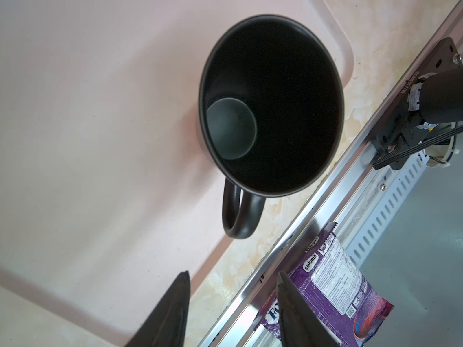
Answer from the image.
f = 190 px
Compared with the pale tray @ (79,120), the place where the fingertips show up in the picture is lower.
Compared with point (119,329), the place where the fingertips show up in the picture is higher.
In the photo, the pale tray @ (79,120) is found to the left of the gripper.
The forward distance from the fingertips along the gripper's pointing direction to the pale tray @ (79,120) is 0.099 metres.
